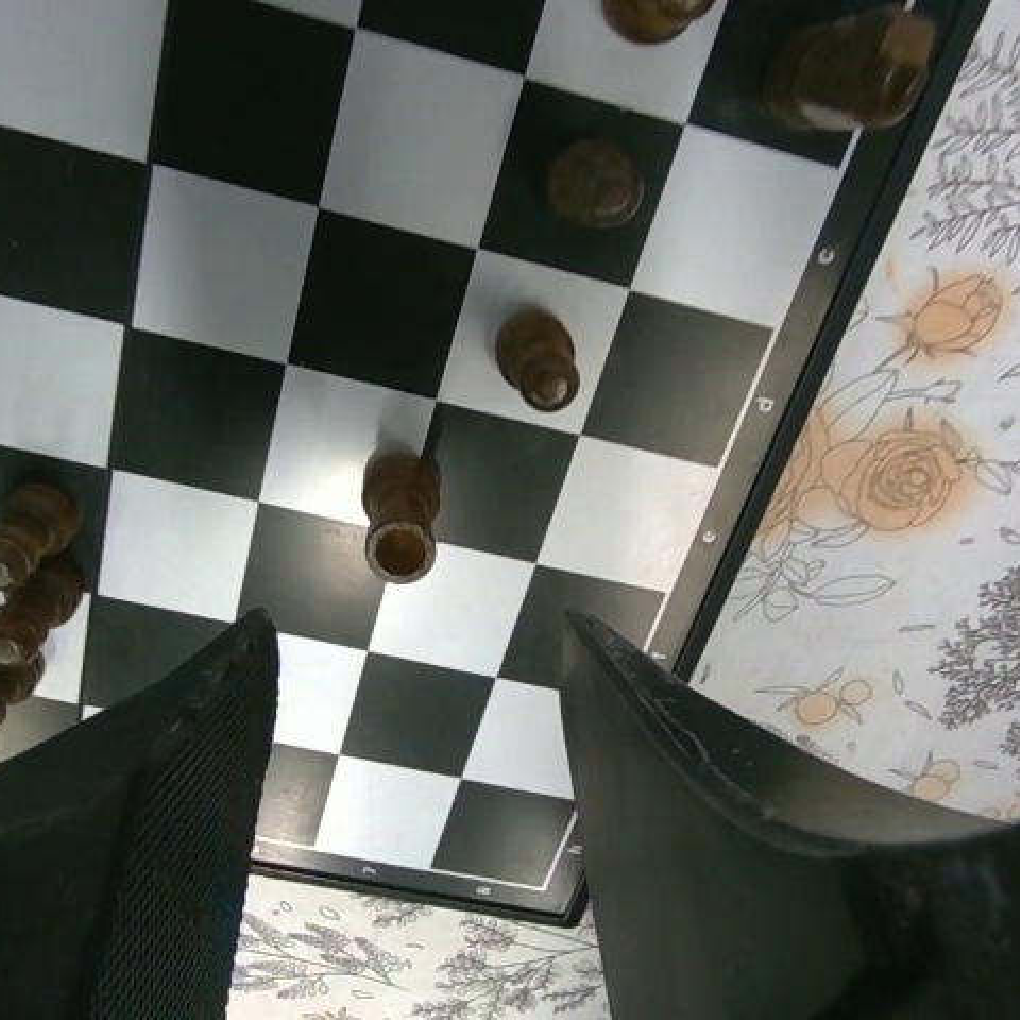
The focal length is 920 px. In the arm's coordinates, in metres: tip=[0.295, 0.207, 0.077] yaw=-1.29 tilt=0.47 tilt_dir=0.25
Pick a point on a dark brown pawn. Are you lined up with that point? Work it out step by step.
Dark brown pawn: pixel (37, 525)
Spot straight below the gripper: (419, 567)
Gap right in the picture ≈ -0.079 m
Gap up in the picture ≈ 0.002 m
Picture right, in the arm's axes = (cos(yaw), sin(yaw)) = (cos(-1.29), sin(-1.29)) = (0.277, -0.961)
Picture up, in the arm's axes = (-sin(yaw), cos(yaw)) = (0.961, 0.277)
Move = gap right × picture right + gap up × picture up = -0.079 × (0.277, -0.961) + 0.002 × (0.961, 0.277) = (-0.020, 0.076) m
Goal = tip + move = (0.295, 0.207) + (-0.020, 0.076) = (0.275, 0.283) m
Distance to move = √((-0.020)² + 0.076²) = 0.079 m
Lined up (within 0.02 m)? 0.079 ≥ 0.02, so no
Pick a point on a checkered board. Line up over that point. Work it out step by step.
Checkered board: pixel (143, 243)
Spot straight below the gripper: (419, 567)
Gap right in the picture ≈ -0.052 m
Gap up in the picture ≈ 0.057 m
Picture right, in the arm's axes = (cos(yaw), sin(yaw)) = (cos(-1.29), sin(-1.29)) = (0.277, -0.961)
Picture up, in the arm's axes = (-sin(yaw), cos(yaw)) = (0.961, 0.277)
Move = gap right × picture right + gap up × picture up = -0.052 × (0.277, -0.961) + 0.057 × (0.961, 0.277) = (0.040, 0.066) m
Goal = tip + move = (0.295, 0.207) + (0.040, 0.066) = (0.335, 0.273) m
Distance to move = √(0.040² + 0.066²) = 0.077 m
Lined up to begin with (within 0.02 m)? 0.077 ≥ 0.02, so no
